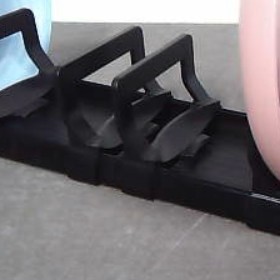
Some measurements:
whether pixel (247,201) is farther from the viewer than the rack @ (166,149)
Yes or no?
no
From where this photo was taken, how far away is pixel (3,101)? Use a full sentence.
From where the picture was taken, pixel (3,101) is about 473 mm away.
Does the camera see pixel (131,231) at a greater distance than pixel (213,155)? Yes or no?
no
Work out whether pixel (188,257) or pixel (230,127) is the more distant one. Use a full sentence.
For pixel (188,257) versus pixel (230,127), the deeper object is pixel (230,127).
Give the depth of pixel (218,94) relative to the camera. Use a full sentence.
In this image, the depth of pixel (218,94) is roughly 524 mm.
